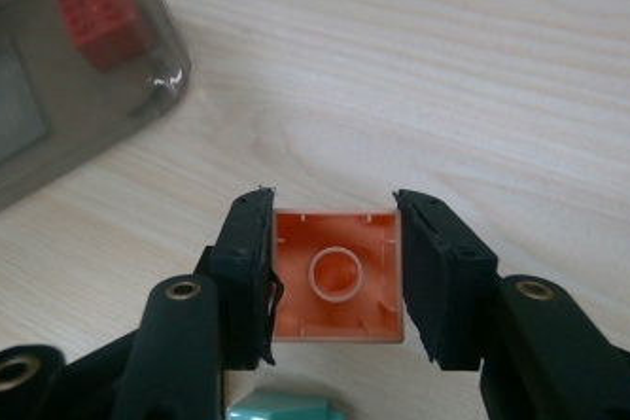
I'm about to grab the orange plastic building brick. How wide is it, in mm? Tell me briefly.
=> The estimated width of the orange plastic building brick is 27 mm.
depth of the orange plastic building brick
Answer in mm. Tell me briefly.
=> From the viewpoint of this photo, the orange plastic building brick is 93 mm away.
